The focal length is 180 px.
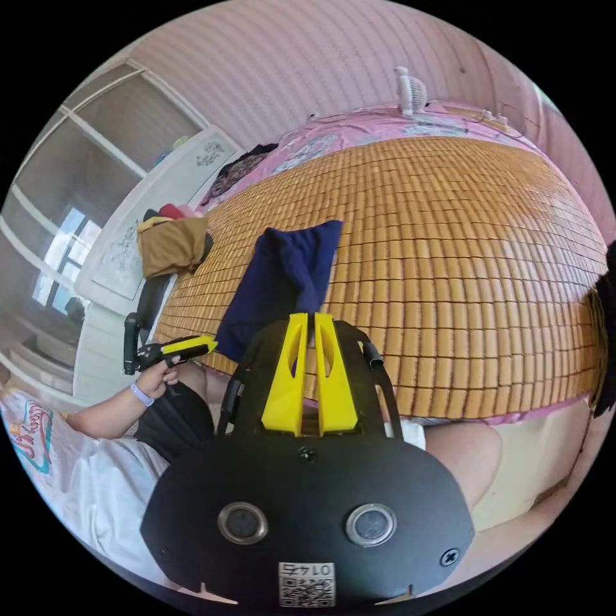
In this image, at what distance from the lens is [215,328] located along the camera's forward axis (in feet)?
1.487

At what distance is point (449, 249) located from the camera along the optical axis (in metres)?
0.254

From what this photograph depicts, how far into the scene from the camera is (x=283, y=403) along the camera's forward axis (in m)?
0.064

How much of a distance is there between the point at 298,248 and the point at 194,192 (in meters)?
1.515

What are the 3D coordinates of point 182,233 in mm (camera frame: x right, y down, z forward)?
(-556, -348, 621)

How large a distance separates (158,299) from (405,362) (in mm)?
1037

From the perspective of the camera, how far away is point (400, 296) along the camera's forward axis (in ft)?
0.894

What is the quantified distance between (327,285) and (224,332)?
0.262 meters

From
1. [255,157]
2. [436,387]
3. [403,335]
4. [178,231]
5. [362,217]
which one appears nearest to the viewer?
[436,387]

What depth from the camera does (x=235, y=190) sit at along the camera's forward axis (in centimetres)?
92.9

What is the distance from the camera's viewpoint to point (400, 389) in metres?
0.226

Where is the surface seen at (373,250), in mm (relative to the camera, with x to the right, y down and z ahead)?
(123, -124, 325)

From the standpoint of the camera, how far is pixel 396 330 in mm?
258

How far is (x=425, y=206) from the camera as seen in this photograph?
0.306 metres

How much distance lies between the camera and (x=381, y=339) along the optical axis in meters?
0.264

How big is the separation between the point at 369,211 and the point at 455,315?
11.53 inches

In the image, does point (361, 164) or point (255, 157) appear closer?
point (361, 164)

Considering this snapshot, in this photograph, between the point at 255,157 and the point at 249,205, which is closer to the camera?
the point at 249,205

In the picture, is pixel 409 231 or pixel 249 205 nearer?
pixel 409 231

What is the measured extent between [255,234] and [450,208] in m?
0.554

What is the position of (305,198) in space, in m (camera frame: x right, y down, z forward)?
(-0.015, -0.367, 0.505)

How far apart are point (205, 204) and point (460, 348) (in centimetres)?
170.0

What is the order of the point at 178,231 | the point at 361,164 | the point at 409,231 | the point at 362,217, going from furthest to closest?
the point at 178,231 → the point at 361,164 → the point at 362,217 → the point at 409,231
